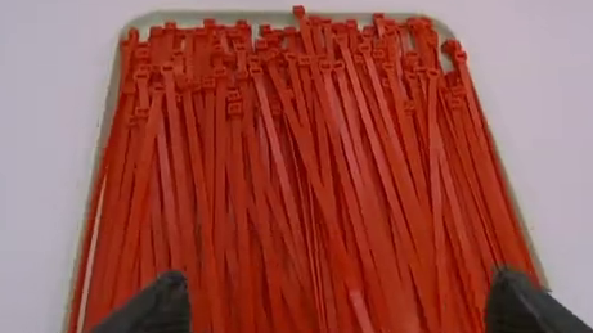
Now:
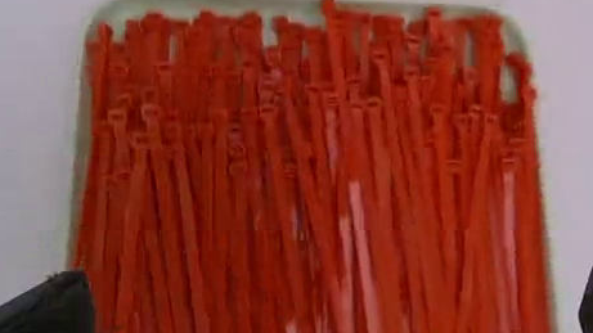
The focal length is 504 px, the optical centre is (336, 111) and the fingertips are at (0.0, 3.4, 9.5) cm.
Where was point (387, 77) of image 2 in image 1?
[348, 50]
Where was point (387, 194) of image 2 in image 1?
[356, 122]
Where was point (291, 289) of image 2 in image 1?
[281, 192]
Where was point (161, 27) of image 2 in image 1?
[175, 31]
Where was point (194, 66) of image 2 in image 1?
[200, 51]
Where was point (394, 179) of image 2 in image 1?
[360, 111]
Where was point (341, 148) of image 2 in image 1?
[316, 94]
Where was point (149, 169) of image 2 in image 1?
[164, 106]
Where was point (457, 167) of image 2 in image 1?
[412, 106]
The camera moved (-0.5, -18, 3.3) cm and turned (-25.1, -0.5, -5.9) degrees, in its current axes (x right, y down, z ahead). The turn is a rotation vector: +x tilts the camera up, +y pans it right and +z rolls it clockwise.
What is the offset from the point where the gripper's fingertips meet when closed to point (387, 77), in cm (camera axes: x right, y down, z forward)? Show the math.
Match in image 1: (348, 50)
Lens distortion: small
Without the rotation = (348, 50) rotated by (25.1, 0.5, 5.9) degrees = (375, -201)
Parallax in y = -201 - 77 = -278 px
Pixels from centre = -201 - 111 = -312 px
Depth = (focal length * move down - pixels from centre * move ahead) / parallax = (504 * (-18) - (-312) * 3.3) / (-278) = (-9072 - (-1029.6)) / (-278) = -8042.4 / (-278) = 28.9 cm
Right of the camera = (x - centre x) * depth / focal length = (387 - 336) * 28.9 / 504 = 2.9 cm
Down from the camera = (y - centre y) * depth / focal length = (77 - 111) * 28.9 / 504 = -1.9 cm
Offset = (right, down, depth) - fingertips = (2.9, -1.9, 28.9) - (0.0, 3.4, 9.5) = (2.9, -5.3, 19.4) cm
Between the fingers? no
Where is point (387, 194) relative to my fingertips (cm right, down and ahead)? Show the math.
Match in image 1: (356, 122)
Lens distortion: small
Without the rotation = (356, 122) rotated by (25.1, 0.5, 5.9) degrees = (373, -109)
Parallax in y = -109 - 194 = -303 px
Pixels from centre = -109 - 111 = -220 px
Depth = (focal length * move down - pixels from centre * move ahead) / parallax = (504 * (-18) - (-220) * 3.3) / (-303) = (-9072 - (-726)) / (-303) = -8346 / (-303) = 27.5 cm
Right of the camera = (x - centre x) * depth / focal length = (387 - 336) * 27.5 / 504 = 2.8 cm
Down from the camera = (y - centre y) * depth / focal length = (194 - 111) * 27.5 / 504 = 4.5 cm
Offset = (right, down, depth) - fingertips = (2.8, 4.5, 27.5) - (0.0, 3.4, 9.5) = (2.8, 1.1, 18.0) cm
Between the fingers? no
